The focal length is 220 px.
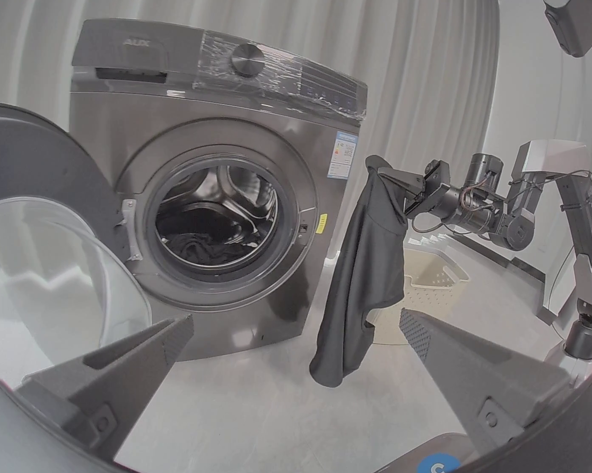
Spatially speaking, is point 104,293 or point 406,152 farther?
point 406,152

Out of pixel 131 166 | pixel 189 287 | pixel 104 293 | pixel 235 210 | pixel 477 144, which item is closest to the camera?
pixel 104 293

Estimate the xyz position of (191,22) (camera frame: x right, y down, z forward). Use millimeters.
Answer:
(-345, -689, 467)

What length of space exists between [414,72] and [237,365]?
1.584 m

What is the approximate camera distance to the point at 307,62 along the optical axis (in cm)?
34.4

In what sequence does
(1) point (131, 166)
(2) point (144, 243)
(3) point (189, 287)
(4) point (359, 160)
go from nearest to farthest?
1. (1) point (131, 166)
2. (2) point (144, 243)
3. (3) point (189, 287)
4. (4) point (359, 160)

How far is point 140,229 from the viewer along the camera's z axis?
1.204ft

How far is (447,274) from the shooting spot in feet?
2.716

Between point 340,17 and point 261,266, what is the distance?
1.044 metres

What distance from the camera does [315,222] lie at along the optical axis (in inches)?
21.60

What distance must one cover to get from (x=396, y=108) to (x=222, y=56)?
1.047 metres

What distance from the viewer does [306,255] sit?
1.934 ft

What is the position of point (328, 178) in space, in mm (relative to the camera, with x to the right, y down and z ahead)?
(76, -135, 498)

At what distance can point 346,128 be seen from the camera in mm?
452

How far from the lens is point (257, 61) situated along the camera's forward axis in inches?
11.51

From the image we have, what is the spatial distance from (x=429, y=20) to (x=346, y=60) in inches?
30.12

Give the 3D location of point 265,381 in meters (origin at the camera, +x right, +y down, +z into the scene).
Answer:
(-0.089, 0.449, 0.618)

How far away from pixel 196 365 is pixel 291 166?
645 mm

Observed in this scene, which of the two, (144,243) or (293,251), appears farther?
(293,251)

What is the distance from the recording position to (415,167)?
1.316m

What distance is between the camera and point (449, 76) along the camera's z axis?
3.491ft

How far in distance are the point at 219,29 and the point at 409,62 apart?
983mm

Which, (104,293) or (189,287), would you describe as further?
(189,287)
